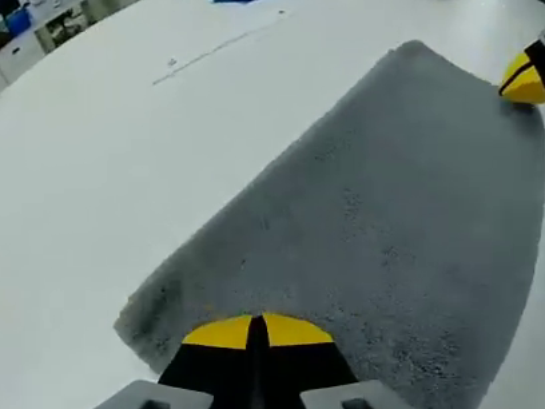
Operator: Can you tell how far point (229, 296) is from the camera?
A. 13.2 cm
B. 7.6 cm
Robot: A
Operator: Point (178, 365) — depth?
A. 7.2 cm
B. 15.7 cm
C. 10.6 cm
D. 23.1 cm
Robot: A
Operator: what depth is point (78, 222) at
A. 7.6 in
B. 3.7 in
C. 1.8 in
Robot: A
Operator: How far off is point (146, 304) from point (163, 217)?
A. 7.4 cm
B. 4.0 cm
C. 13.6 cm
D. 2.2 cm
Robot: A
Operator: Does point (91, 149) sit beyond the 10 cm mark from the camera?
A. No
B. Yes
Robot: B
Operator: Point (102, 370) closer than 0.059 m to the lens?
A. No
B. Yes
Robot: A
